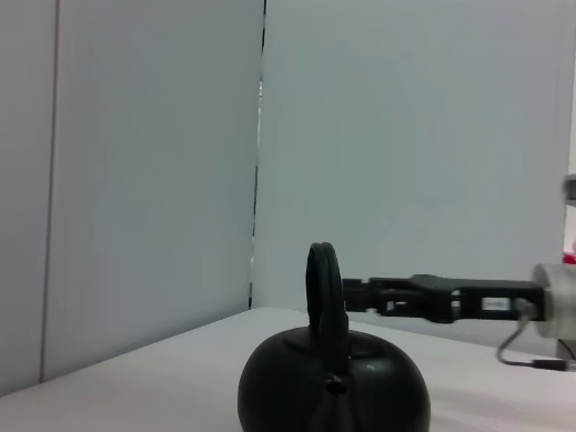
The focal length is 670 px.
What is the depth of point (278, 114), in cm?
94.8
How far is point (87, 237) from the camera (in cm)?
67.3
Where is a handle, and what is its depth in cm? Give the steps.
Location: (324, 288)
Edge pixels: (319, 244), (335, 374)
Size in the image = sqrt((335 - 319)^2 + (374 - 244)^2) = 131 px
True size ≈ 8.2 cm
Distance from the camera = focal length * true size / size in the image = 670 * 8.2 / 131 = 41.9 cm
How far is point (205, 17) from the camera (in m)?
0.826
